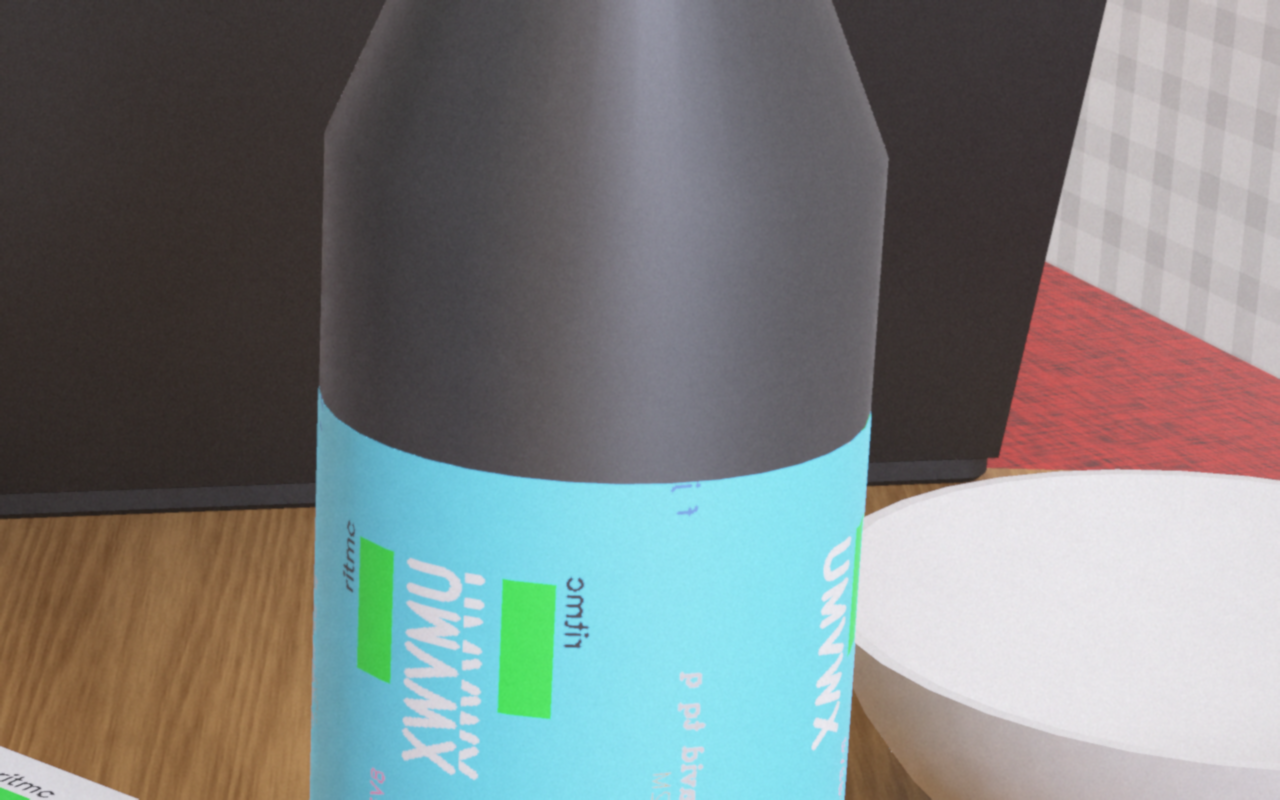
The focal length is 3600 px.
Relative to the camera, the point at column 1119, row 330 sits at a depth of 1083 mm.
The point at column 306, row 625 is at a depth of 817 mm.
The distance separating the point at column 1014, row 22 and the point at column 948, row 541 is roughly 149 mm.
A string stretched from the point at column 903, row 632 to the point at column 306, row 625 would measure 150 mm.
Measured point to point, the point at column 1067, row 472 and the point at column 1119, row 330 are 310 mm apart.
